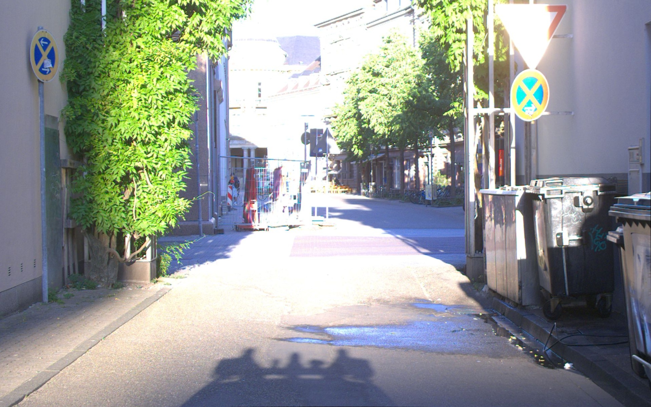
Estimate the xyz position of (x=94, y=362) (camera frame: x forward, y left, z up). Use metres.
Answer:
(9.33, 1.84, -1.30)

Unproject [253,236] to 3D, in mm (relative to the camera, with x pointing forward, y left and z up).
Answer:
(29258, 1772, -932)

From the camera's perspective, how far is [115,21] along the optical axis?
15.7 metres

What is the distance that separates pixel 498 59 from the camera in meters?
16.0

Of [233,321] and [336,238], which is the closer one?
[233,321]

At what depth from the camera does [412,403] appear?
26.2ft

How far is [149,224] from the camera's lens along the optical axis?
1528cm

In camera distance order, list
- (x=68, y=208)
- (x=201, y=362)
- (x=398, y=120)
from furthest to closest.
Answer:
(x=398, y=120) → (x=68, y=208) → (x=201, y=362)

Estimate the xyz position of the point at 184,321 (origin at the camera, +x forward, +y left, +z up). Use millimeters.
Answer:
(11926, 1421, -1245)

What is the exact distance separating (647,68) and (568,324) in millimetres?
2502

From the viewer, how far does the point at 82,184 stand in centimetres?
1528

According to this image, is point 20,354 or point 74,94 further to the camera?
point 74,94

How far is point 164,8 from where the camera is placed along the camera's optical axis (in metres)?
15.5

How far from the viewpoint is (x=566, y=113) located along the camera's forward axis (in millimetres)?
14458

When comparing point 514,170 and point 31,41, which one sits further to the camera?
point 514,170

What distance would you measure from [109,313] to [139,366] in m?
3.62

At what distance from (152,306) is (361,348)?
3.64 metres

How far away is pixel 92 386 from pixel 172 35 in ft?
26.3

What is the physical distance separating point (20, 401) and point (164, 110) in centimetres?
807

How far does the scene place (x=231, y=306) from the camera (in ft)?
43.8

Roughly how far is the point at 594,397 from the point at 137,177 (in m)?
8.77

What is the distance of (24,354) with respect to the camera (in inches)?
379

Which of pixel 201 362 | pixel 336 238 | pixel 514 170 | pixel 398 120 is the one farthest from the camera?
pixel 398 120
